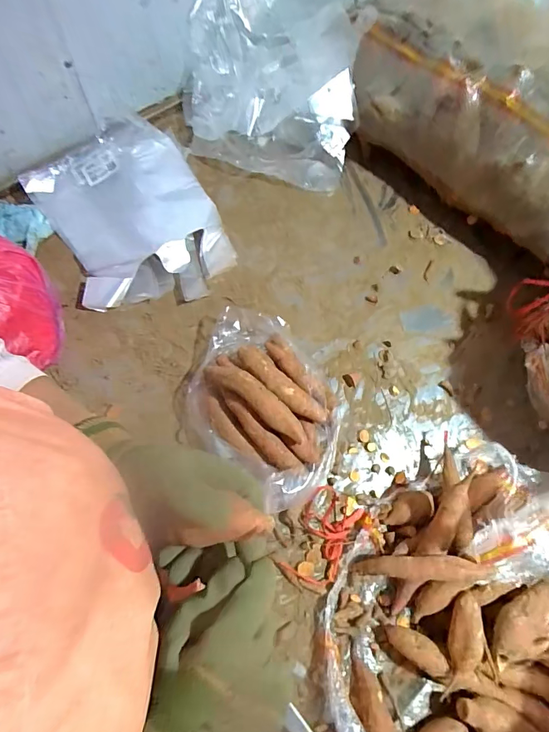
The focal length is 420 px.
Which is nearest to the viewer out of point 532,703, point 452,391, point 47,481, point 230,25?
point 47,481

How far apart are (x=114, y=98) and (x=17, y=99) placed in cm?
17.2

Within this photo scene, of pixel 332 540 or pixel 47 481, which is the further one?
pixel 332 540

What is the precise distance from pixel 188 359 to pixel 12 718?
0.470m

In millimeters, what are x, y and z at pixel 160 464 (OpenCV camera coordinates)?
(-94, 81, 343)

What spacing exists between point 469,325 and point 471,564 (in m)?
0.379

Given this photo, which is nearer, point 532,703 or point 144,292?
point 532,703

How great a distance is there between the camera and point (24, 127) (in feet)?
2.082

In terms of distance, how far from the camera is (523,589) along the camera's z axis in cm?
48.3

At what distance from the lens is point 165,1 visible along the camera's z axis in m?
0.659

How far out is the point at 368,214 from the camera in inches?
29.68

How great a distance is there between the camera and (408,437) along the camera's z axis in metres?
0.608

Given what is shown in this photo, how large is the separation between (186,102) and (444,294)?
1.930 ft

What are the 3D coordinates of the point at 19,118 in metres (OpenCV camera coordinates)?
(-0.383, -0.371, 0.623)

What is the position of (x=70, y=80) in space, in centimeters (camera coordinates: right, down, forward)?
(-31.8, -44.4, 64.8)

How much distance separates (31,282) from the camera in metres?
0.544

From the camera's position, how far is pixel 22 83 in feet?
1.969

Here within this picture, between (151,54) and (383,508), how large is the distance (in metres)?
0.829

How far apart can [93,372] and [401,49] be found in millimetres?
707

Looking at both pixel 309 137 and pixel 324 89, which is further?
pixel 309 137

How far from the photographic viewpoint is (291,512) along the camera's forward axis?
544mm

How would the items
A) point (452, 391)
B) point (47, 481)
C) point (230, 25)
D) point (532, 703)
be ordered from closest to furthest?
1. point (47, 481)
2. point (532, 703)
3. point (452, 391)
4. point (230, 25)

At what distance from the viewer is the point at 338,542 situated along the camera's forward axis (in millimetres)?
538
